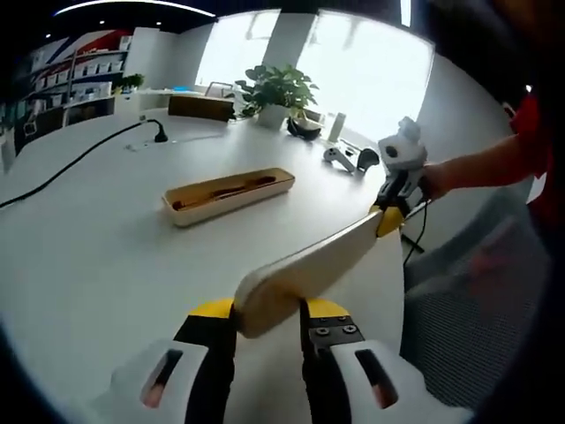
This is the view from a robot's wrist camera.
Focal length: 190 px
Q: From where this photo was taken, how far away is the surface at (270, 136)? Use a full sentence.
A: The surface at (270, 136) is at a depth of 71.1 cm.
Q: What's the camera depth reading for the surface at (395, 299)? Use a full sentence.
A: From the viewpoint of this photo, the surface at (395, 299) is 20.1 cm away.
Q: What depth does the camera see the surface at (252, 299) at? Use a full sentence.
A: The range from the camera to the surface at (252, 299) is 8.4 cm.
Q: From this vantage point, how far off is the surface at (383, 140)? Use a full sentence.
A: The camera sees the surface at (383, 140) at a depth of 25.2 cm.
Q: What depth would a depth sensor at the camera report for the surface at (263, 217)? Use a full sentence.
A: The scene depth at the surface at (263, 217) is 26.4 cm.
